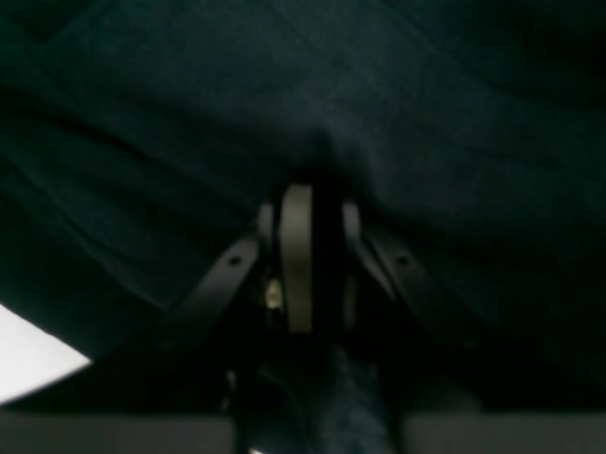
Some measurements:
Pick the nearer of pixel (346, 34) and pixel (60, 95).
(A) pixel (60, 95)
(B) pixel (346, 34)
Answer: (B) pixel (346, 34)
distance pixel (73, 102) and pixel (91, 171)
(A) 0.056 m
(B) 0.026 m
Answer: (B) 0.026 m
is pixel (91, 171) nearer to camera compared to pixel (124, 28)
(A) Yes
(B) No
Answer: (B) No
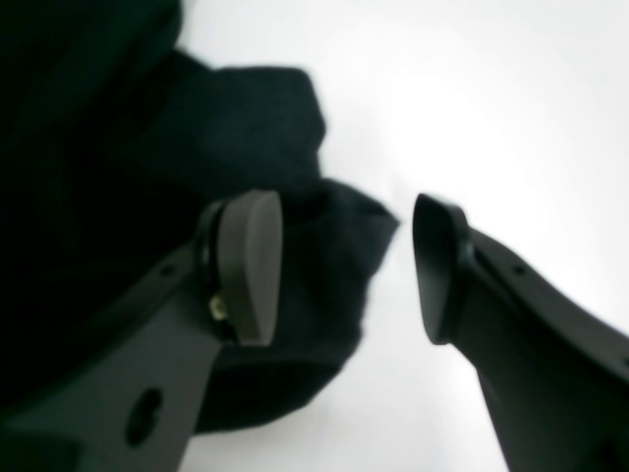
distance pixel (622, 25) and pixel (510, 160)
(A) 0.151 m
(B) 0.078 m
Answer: (A) 0.151 m
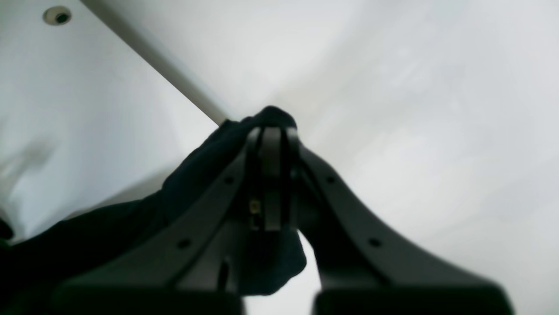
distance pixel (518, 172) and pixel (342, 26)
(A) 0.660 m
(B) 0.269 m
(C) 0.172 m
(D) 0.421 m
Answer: (D) 0.421 m
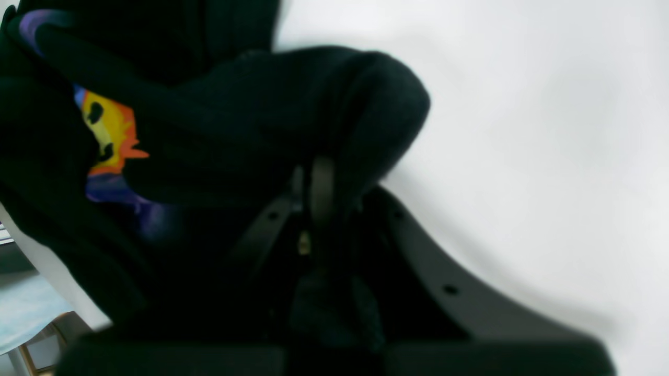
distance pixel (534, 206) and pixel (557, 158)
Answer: 0.027 m
